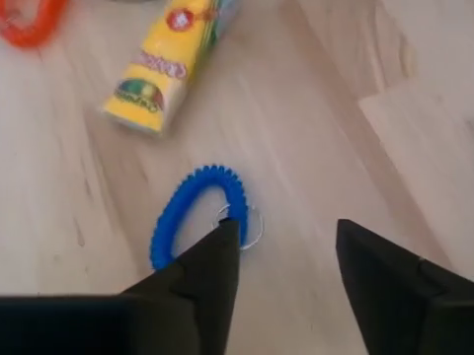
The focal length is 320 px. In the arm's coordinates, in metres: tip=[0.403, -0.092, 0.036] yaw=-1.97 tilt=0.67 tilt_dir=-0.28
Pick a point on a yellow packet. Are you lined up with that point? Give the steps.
Yellow packet: pixel (145, 100)
Spot straight below the gripper: (292, 250)
Error right in the image ≈ -0.069 m
Error up in the image ≈ 0.070 m
Image right, in the arm's axes = (cos(yaw), sin(yaw)) = (cos(-1.97), sin(-1.97)) = (-0.389, -0.921)
Image up, in the arm's axes = (-sin(yaw), cos(yaw)) = (0.921, -0.389)
Move = error right × image right + error up × image up = -0.069 × (-0.389, -0.921) + 0.070 × (0.921, -0.389) = (0.091, 0.036) m
Target = tip + move = (0.403, -0.092) + (0.091, 0.036) = (0.494, -0.056) m
Length of the move = √(0.091² + 0.036²) = 0.098 m
Lined up (within 0.02 m)? 0.098 ≥ 0.02, so no
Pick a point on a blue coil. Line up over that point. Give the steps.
Blue coil: pixel (213, 176)
Spot straight below the gripper: (292, 250)
Error right in the image ≈ -0.037 m
Error up in the image ≈ 0.036 m
Image right, in the arm's axes = (cos(yaw), sin(yaw)) = (cos(-1.97), sin(-1.97)) = (-0.389, -0.921)
Image up, in the arm's axes = (-sin(yaw), cos(yaw)) = (0.921, -0.389)
Move = error right × image right + error up × image up = -0.037 × (-0.389, -0.921) + 0.036 × (0.921, -0.389) = (0.048, 0.020) m
Target = tip + move = (0.403, -0.092) + (0.048, 0.020) = (0.451, -0.072) m
Length of the move = √(0.048² + 0.020²) = 0.052 m
Lined up already (within 0.02 m)? 0.052 ≥ 0.02, so no
